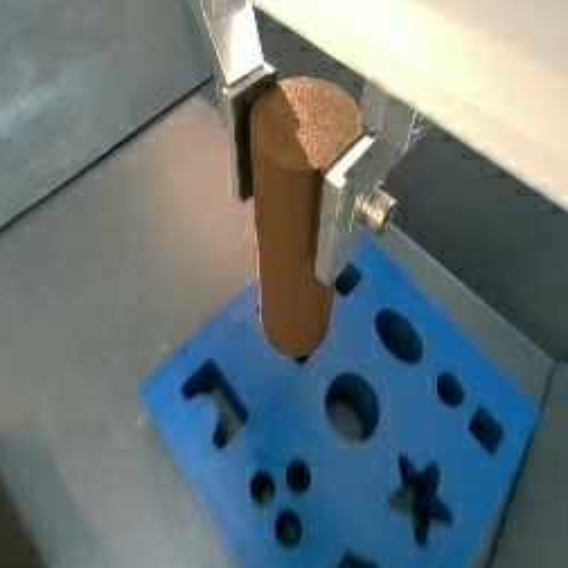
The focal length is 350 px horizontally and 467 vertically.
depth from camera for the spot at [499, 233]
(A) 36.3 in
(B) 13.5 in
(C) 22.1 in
B
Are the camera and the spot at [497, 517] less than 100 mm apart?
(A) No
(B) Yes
A
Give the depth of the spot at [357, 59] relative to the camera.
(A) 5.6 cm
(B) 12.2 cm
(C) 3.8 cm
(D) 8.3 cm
D
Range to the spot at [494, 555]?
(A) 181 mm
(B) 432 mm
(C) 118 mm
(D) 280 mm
D
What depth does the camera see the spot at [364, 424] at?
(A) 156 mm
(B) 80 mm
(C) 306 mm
C
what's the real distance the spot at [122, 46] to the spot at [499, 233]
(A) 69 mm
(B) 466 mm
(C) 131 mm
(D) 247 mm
B
